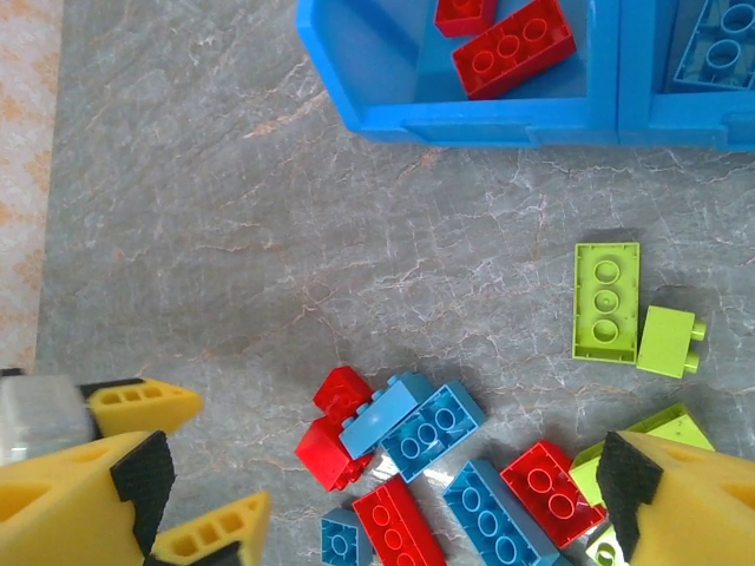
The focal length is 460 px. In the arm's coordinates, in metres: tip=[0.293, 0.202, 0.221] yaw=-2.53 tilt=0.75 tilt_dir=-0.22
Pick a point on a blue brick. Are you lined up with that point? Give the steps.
Blue brick: pixel (714, 41)
Going straight down, the gripper lands at: (570, 362)
Gap right in the image ≈ 0.075 m
Gap up in the image ≈ 0.162 m
Image right, in the arm's axes = (cos(yaw), sin(yaw)) = (cos(-2.53), sin(-2.53)) = (-0.819, -0.574)
Image up, in the arm's axes = (-sin(yaw), cos(yaw)) = (0.574, -0.819)
Move = gap right × image right + gap up × image up = 0.075 × (-0.819, -0.574) + 0.162 × (0.574, -0.819) = (0.032, -0.176) m
New position = tip + move = (0.293, 0.202) + (0.032, -0.176) = (0.325, 0.026) m
Length of the move = √(0.032² + (-0.176)²) = 0.179 m
Lined up (within 0.02 m)? 0.179 ≥ 0.02, so no
